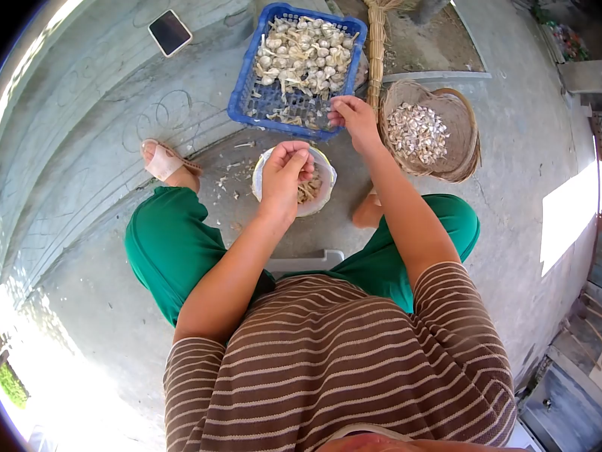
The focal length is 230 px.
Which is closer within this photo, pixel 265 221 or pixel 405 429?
pixel 405 429

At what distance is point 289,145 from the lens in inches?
13.46

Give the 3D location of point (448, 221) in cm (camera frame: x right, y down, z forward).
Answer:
(26.8, -1.2, 36.2)

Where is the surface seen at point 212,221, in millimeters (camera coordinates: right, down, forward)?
(-326, -20, 813)

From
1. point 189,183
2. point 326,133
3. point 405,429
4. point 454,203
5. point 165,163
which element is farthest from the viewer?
point 189,183

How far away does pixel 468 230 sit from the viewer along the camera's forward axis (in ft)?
1.16

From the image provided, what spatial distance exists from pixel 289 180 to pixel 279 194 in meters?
0.02

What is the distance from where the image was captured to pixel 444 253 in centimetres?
30.9

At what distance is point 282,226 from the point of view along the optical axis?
1.066 feet

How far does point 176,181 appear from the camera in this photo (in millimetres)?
596

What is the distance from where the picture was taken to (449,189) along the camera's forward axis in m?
0.87

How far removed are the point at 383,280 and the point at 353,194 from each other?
445 millimetres

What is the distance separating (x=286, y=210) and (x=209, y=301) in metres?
0.17

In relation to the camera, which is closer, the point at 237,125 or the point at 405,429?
the point at 405,429

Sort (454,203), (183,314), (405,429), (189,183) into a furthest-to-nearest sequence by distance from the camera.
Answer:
(189,183), (454,203), (183,314), (405,429)

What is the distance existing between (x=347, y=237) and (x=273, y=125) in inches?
20.02

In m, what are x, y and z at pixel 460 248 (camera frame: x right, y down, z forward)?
(0.290, 0.039, 0.351)

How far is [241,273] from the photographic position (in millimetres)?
305

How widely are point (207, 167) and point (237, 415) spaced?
766mm

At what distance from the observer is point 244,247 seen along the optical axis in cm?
30.8

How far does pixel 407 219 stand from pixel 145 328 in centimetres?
127.2

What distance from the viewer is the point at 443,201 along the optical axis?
37.8 cm

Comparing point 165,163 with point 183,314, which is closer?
point 183,314
